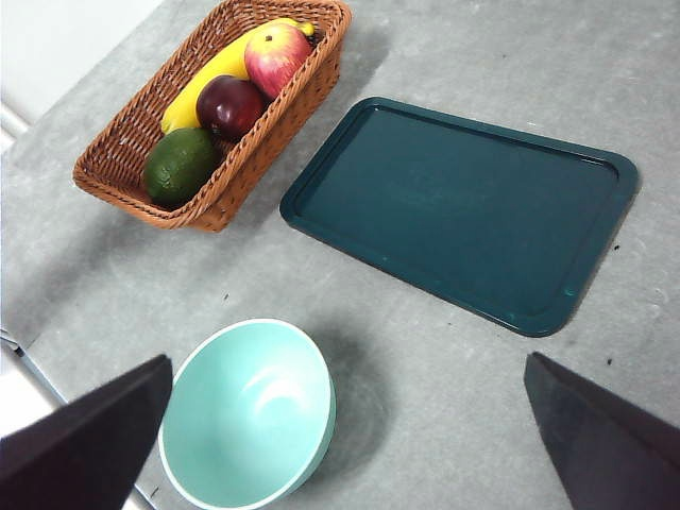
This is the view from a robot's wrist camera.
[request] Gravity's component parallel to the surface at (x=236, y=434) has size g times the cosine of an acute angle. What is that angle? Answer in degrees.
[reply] 53
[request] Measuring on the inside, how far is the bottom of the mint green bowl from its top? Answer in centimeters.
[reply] 6
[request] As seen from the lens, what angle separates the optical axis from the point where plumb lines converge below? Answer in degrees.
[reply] 36
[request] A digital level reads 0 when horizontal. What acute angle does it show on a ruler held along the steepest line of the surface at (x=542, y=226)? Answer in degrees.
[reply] 1
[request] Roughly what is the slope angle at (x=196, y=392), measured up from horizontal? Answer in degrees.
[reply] 76
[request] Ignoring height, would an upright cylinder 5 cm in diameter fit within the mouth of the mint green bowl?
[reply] yes
